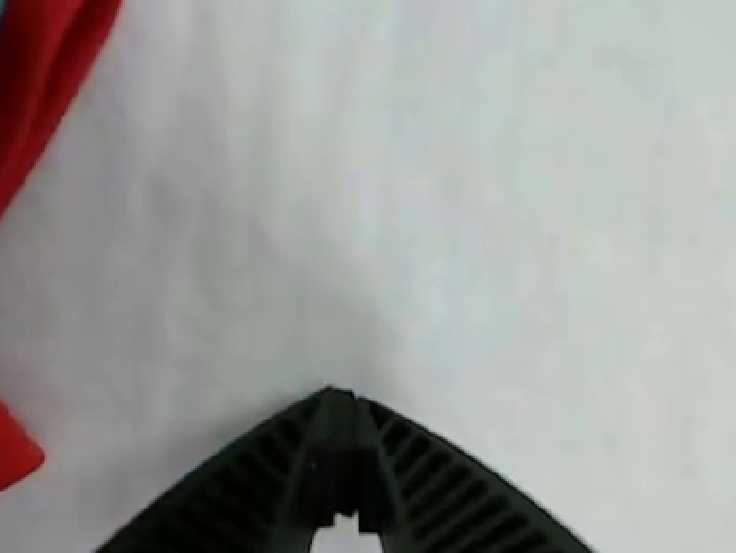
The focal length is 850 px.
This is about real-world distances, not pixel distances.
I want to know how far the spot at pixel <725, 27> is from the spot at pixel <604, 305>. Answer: 1.5 inches.
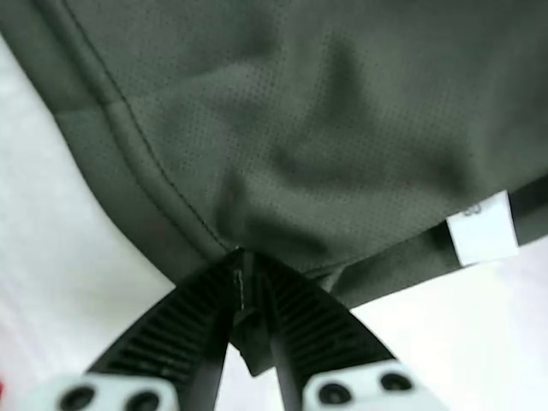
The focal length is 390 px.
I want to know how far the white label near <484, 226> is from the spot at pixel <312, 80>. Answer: 2.5 inches.
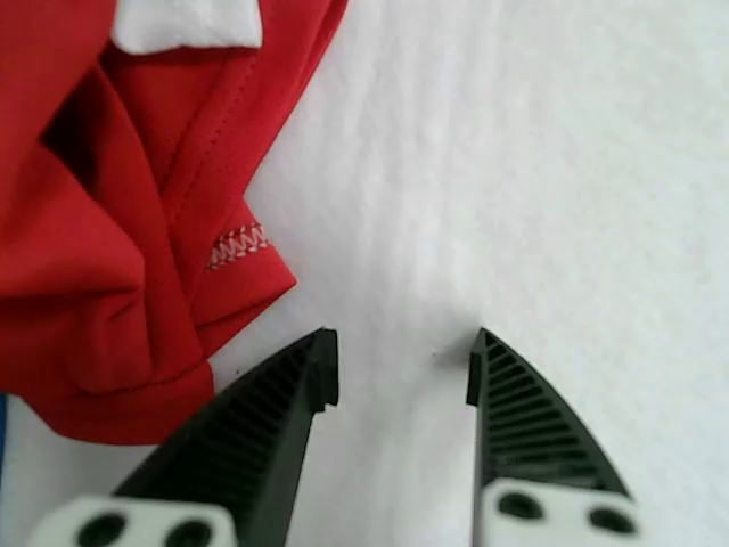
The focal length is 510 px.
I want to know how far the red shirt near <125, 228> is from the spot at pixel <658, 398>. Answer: 4.9 inches.
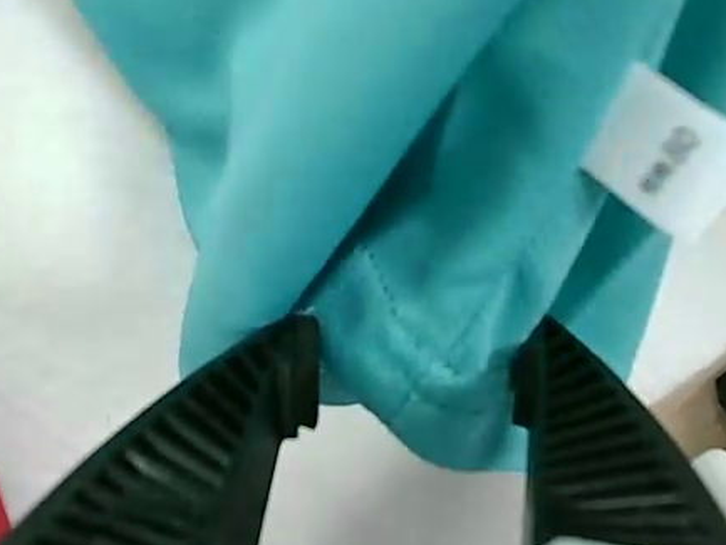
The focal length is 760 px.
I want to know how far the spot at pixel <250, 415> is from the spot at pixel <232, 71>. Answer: 2.8 inches.
